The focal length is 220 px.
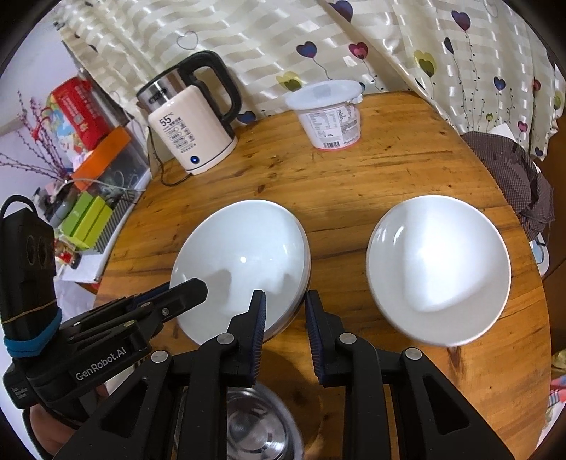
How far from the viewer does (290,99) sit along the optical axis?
283mm

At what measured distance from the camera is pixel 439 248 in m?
0.142

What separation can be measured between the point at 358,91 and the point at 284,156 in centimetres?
16.7

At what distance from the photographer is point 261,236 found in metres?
0.175

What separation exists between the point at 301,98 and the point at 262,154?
138mm

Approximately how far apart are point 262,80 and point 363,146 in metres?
0.314

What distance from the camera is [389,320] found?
4.34 inches

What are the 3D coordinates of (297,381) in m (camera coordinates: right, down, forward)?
(0.013, 0.122, 0.159)

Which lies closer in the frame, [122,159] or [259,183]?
[259,183]

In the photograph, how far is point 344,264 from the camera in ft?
0.674

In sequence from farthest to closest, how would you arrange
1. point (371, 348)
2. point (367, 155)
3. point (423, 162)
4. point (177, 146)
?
point (177, 146), point (367, 155), point (423, 162), point (371, 348)

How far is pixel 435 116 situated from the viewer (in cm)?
28.3

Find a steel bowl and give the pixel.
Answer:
(254, 428)

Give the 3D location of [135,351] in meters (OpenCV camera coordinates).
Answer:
(-0.071, 0.054, 0.078)

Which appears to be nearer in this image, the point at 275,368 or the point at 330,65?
the point at 275,368

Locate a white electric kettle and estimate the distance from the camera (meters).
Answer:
[191, 131], 0.364 meters

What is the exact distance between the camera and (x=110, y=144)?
0.498 meters

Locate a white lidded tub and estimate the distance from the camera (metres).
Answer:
(329, 113), 0.253 metres

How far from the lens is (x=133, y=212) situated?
0.494m

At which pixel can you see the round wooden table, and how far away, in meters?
[353, 184], 0.259 meters

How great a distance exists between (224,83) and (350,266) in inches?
15.84
